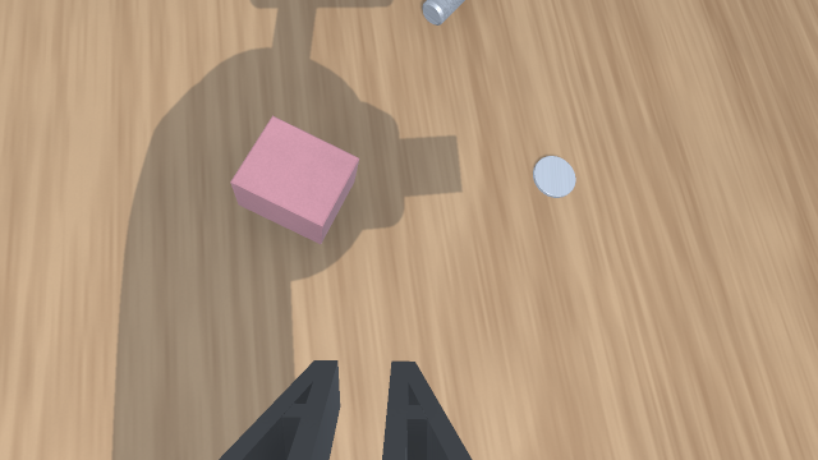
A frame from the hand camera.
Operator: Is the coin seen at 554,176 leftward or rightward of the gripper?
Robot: right
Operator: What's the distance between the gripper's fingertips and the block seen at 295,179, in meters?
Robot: about 0.096 m
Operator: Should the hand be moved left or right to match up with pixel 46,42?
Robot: left
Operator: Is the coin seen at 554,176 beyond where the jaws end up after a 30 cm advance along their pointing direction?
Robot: no
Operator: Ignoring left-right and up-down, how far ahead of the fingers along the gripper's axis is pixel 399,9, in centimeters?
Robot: about 17.3 cm
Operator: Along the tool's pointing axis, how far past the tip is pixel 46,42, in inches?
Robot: about 5.0 in
